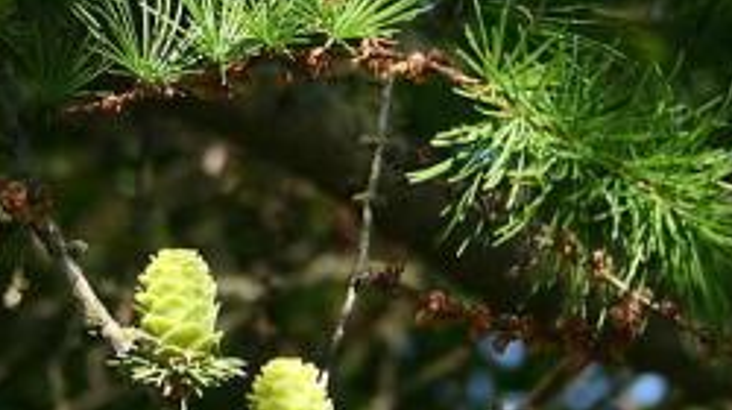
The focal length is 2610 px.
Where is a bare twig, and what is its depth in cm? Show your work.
Pixel: (364, 221)
Edge pixels: (329, 367), (393, 74)
Size in pixels = sqrt((393 - 329)^2 + (367 - 74)^2) = 300 px
Physical size ≈ 6.9 cm
Distance from the camera = focal length * physical size / size in pixels = 2610 * 6.9 / 300 = 60.0 cm
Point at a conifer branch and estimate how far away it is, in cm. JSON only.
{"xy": [121, 341], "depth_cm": 54.1}
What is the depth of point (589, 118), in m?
0.547
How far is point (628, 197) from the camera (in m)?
0.540
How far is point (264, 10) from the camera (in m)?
0.570
